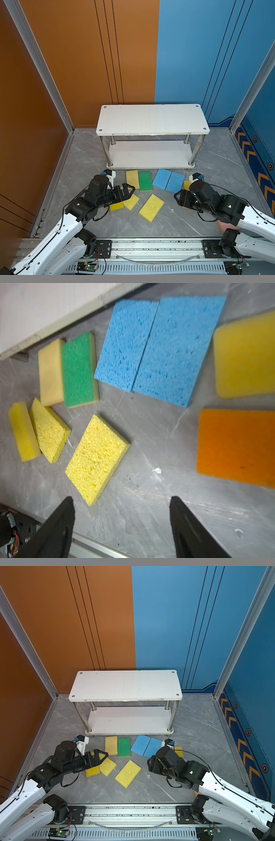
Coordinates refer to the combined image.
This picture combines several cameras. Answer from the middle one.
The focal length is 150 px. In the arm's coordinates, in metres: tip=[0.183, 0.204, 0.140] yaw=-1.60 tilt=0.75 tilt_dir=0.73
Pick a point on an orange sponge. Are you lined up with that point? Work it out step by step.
Orange sponge: at (271, 449)
Where the gripper would land if it went straight down: (172, 461)
Error right in the image ≈ 0.093 m
Error up in the image ≈ 0.024 m
Image right, in the arm's axes = (cos(yaw), sin(yaw)) = (cos(-1.60), sin(-1.60)) = (-0.029, -1.000)
Image up, in the arm's axes = (-sin(yaw), cos(yaw)) = (1.000, -0.029)
Move = error right · image right + error up · image up = 0.093 · (-0.029, -1.000) + 0.024 · (1.000, -0.029) = (0.021, -0.094) m
Goal = tip + move = (0.183, 0.204) + (0.021, -0.094) = (0.204, 0.110) m
Length of the move = √(0.021² + (-0.094)²) = 0.096 m
Lined up (within 0.02 m)? 0.096 ≥ 0.02, so no
